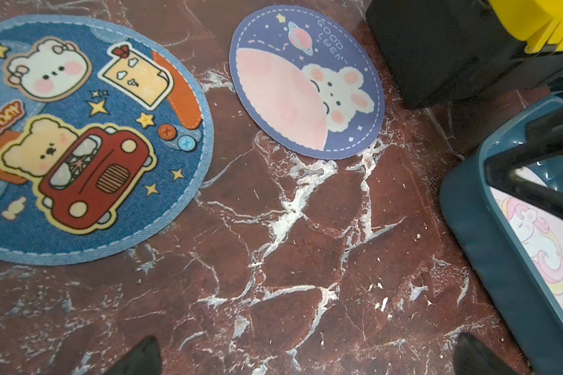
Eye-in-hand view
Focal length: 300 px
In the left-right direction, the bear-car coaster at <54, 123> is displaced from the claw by 18 centimetres to the left.
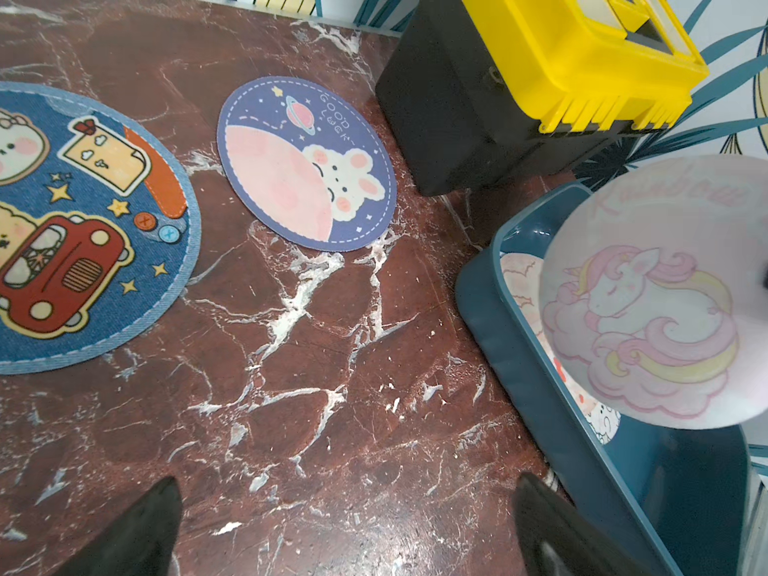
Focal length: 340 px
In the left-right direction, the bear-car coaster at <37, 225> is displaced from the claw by 19 centimetres to the left.
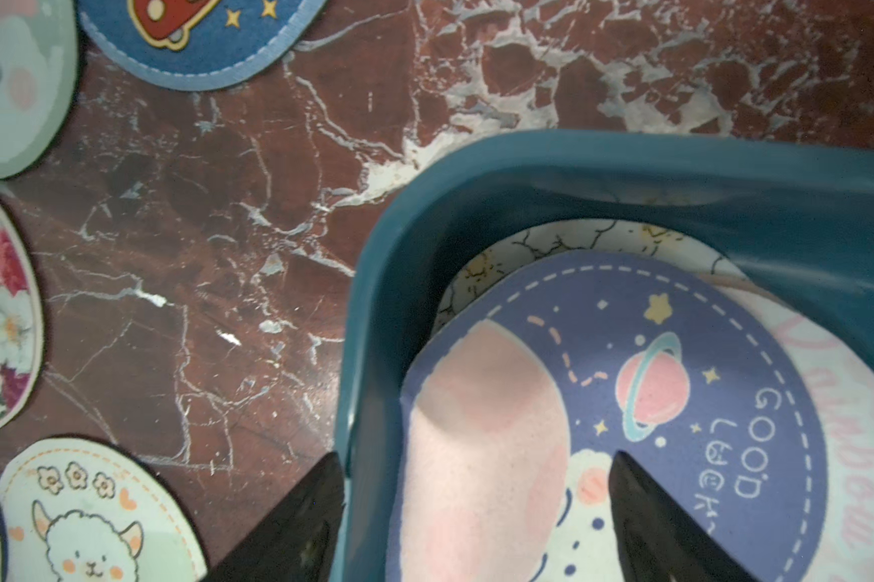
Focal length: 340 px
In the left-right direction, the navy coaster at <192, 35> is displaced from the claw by 14 centimetres to the left.
